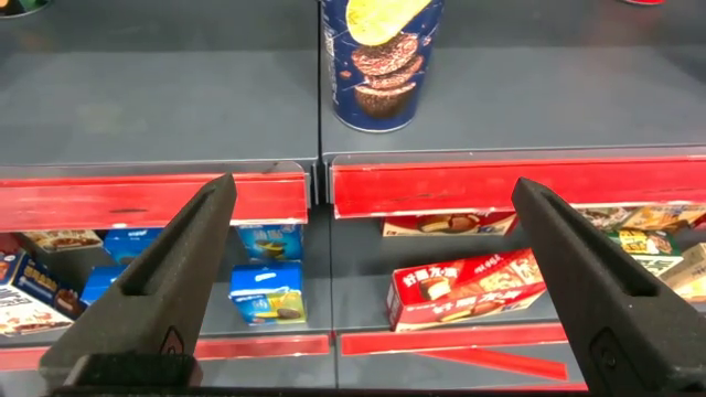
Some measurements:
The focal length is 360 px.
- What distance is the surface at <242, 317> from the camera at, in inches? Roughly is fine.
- 23 in
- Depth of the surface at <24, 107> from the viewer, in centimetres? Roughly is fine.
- 28 cm
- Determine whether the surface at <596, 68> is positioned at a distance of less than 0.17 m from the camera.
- No
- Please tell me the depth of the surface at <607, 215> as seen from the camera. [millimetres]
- 589 mm
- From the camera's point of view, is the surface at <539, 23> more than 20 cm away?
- Yes
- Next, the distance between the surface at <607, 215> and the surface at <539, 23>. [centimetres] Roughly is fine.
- 39 cm
